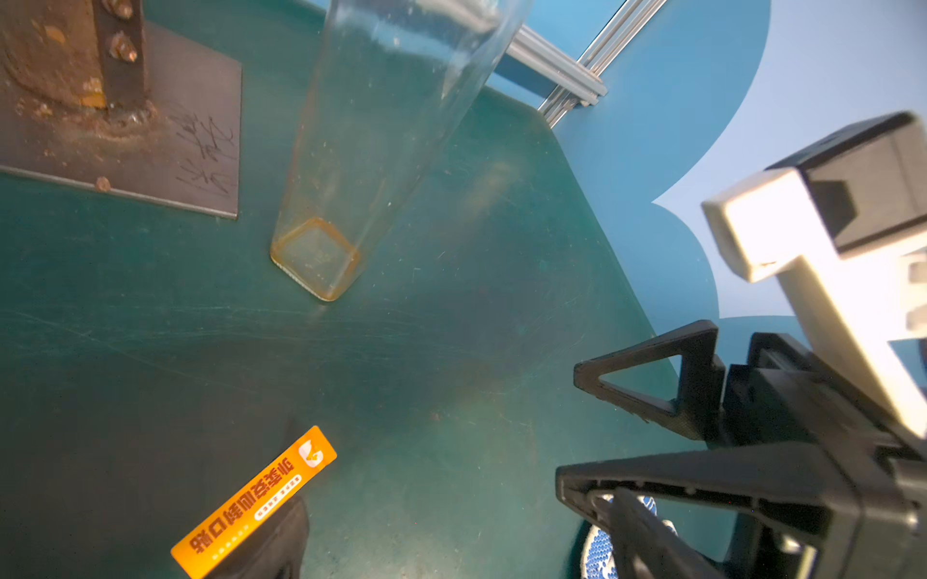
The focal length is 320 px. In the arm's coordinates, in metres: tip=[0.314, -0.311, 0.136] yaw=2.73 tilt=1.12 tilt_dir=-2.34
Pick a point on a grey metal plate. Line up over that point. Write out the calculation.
Grey metal plate: at (172, 165)
Going straight down, the gripper lands at: (331, 509)
Gap right in the picture ≈ -0.131 m
Gap up in the picture ≈ 0.170 m
Picture right, in the arm's axes = (cos(yaw), sin(yaw)) = (cos(2.73), sin(2.73)) = (-0.916, 0.400)
Picture up, in the arm's axes = (-sin(yaw), cos(yaw)) = (-0.400, -0.916)
Move = gap right × picture right + gap up × picture up = -0.131 × (-0.916, 0.400) + 0.170 × (-0.400, -0.916) = (0.052, -0.208) m
New position = tip + move = (0.314, -0.311) + (0.052, -0.208) = (0.366, -0.519) m
Length of the move = √(0.052² + (-0.208)²) = 0.214 m
Lined up to begin with (within 0.02 m)? 0.214 ≥ 0.02, so no
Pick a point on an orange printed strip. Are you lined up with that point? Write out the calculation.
Orange printed strip: at (214, 539)
Going straight down, the gripper lands at: (331, 509)
Gap right in the picture ≈ -0.052 m
Gap up in the picture ≈ -0.012 m
Picture right, in the arm's axes = (cos(yaw), sin(yaw)) = (cos(2.73), sin(2.73)) = (-0.916, 0.400)
Picture up, in the arm's axes = (-sin(yaw), cos(yaw)) = (-0.400, -0.916)
Move = gap right × picture right + gap up × picture up = -0.052 × (-0.916, 0.400) + (-0.012) × (-0.400, -0.916) = (0.052, -0.010) m
New position = tip + move = (0.314, -0.311) + (0.052, -0.010) = (0.366, -0.321) m
Length of the move = √(0.052² + (-0.010)²) = 0.053 m
Lined up (within 0.02 m)? 0.053 ≥ 0.02, so no
